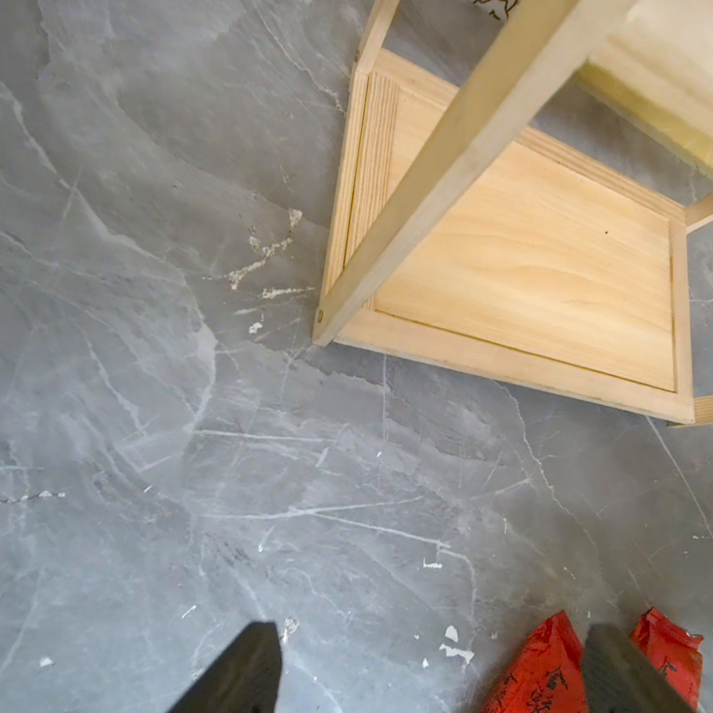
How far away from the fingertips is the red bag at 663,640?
11.8 inches.
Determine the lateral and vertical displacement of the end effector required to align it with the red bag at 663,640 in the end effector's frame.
6.6 inches to the right, 7.9 inches down.
